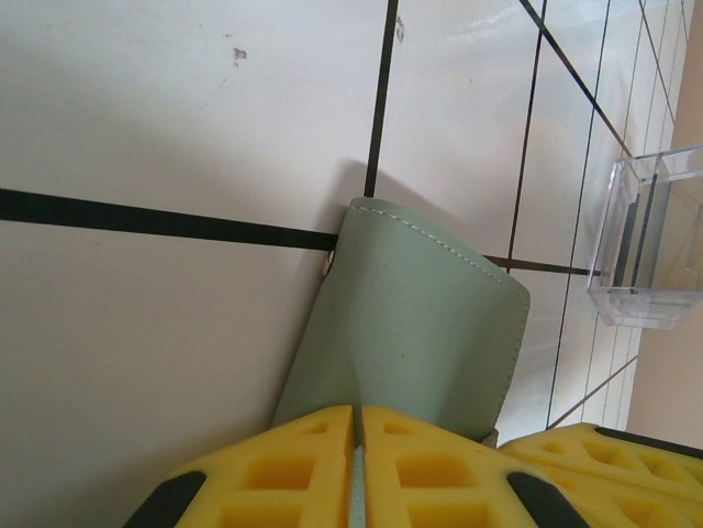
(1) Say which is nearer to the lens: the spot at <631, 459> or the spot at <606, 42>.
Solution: Closer: the spot at <631, 459>
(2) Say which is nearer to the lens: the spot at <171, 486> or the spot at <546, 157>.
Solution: Closer: the spot at <171, 486>
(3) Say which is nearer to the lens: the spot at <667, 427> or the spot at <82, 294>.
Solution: Closer: the spot at <82, 294>
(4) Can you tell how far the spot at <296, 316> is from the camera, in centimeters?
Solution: 9.6 cm or so.
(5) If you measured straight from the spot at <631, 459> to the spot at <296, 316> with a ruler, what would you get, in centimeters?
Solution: Estimated: 8.6 cm.
